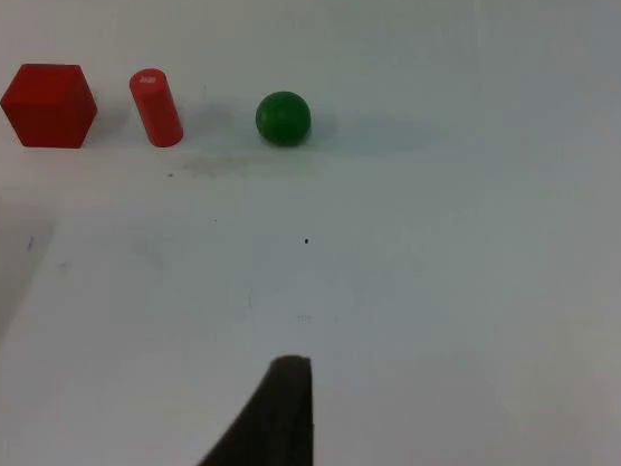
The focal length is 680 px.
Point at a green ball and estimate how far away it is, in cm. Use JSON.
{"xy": [283, 116], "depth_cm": 53.3}
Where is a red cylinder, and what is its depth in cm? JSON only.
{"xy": [155, 108], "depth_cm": 53.3}
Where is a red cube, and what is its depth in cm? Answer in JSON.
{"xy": [49, 103], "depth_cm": 53.0}
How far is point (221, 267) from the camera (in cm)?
48.3
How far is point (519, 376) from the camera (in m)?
0.42
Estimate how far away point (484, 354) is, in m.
0.43
